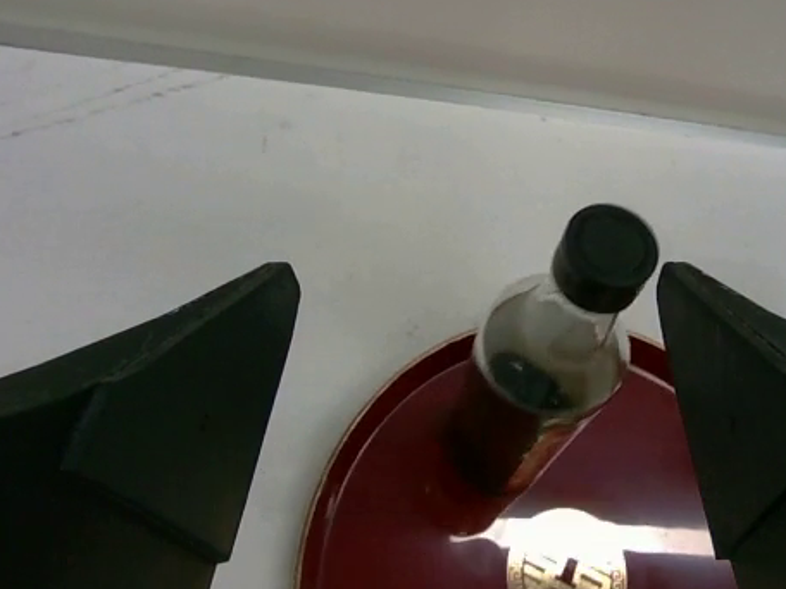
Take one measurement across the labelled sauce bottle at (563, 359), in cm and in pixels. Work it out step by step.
True size ≈ 6.2 cm
Endpoints: (498, 299), (608, 400)
Size in pixels = sqrt((608 - 498)^2 + (400 - 299)^2) = 149 px
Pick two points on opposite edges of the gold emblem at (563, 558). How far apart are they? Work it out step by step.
True size ≈ 6.8 cm
Endpoints: (509, 558), (623, 558)
Size in pixels = 623 - 509 = 114 px
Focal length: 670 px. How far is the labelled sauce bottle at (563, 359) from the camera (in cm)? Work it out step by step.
Depth = focal length * true size / size in pixels = 670 * 6.2 / 149 = 27.9 cm
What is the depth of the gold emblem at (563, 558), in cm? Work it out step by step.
Depth = focal length * true size / size in pixels = 670 * 6.8 / 114 = 40.0 cm
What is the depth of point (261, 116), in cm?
53.2
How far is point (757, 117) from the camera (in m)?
0.615
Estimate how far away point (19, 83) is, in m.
0.512
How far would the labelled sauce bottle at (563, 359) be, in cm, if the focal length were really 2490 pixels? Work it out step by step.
Depth = focal length * true size / size in pixels = 2490 * 6.2 / 149 = 103.6 cm
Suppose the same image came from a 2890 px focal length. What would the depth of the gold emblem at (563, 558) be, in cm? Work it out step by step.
Depth = focal length * true size / size in pixels = 2890 * 6.8 / 114 = 172.4 cm
